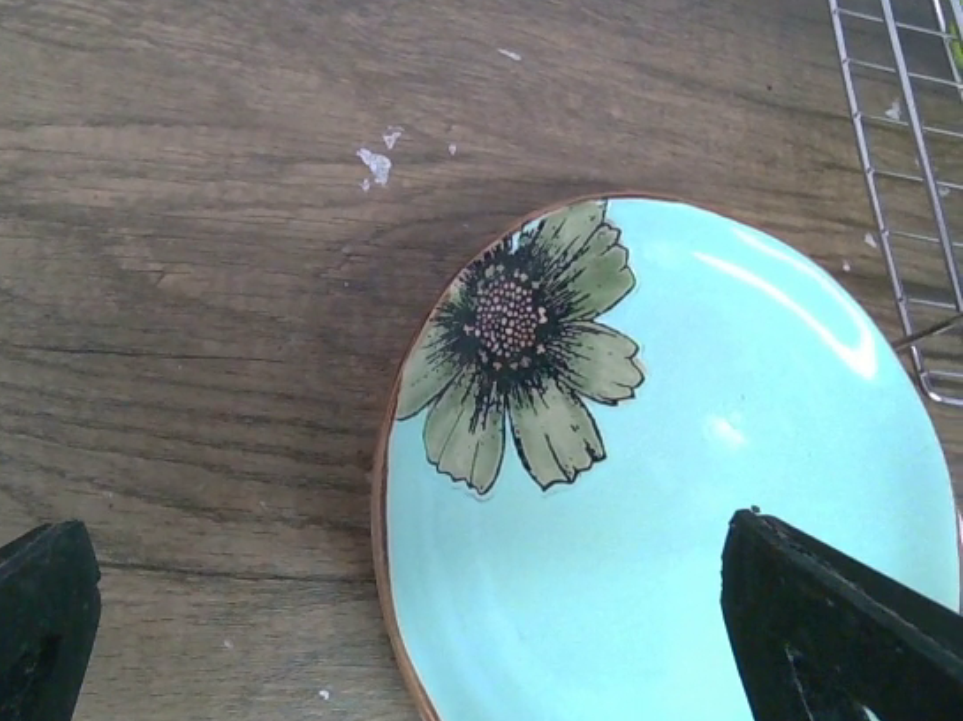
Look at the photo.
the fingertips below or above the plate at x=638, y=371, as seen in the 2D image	below
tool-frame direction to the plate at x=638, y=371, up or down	down
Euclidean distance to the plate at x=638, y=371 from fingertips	0.15 metres
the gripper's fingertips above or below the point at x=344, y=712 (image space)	above
